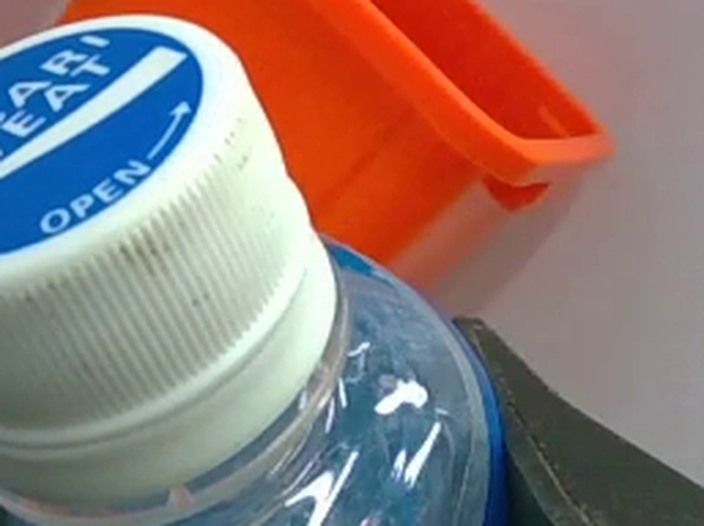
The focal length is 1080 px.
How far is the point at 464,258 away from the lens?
0.847 m

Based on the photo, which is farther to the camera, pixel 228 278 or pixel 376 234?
pixel 376 234

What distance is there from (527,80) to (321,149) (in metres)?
0.269

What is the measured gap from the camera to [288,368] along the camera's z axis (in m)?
0.087

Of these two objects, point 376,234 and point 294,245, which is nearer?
point 294,245

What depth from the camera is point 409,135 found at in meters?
0.542

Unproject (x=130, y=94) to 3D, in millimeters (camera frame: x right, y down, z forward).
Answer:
(-18, -13, 84)

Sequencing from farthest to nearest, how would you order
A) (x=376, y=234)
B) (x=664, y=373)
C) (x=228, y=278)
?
(x=664, y=373), (x=376, y=234), (x=228, y=278)

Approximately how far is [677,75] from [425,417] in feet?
2.366

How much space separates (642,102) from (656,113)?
13 millimetres

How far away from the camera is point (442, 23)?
0.800 metres

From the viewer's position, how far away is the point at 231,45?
1.902 ft

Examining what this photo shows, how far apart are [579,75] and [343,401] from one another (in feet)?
2.411

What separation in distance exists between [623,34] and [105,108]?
743mm

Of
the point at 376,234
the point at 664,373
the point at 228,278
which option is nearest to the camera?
the point at 228,278

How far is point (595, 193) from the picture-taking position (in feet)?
2.632

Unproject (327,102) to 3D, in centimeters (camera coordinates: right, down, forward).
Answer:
(-1.3, -8.4, 55.7)

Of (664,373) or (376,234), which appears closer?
(376,234)

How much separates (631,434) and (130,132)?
0.785 metres

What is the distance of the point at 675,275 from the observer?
2.589ft

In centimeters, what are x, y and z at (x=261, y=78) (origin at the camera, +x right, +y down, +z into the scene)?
(-4.9, -10.0, 57.3)

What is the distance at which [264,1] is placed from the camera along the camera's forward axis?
563mm

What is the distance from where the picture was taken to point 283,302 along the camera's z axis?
0.086 meters
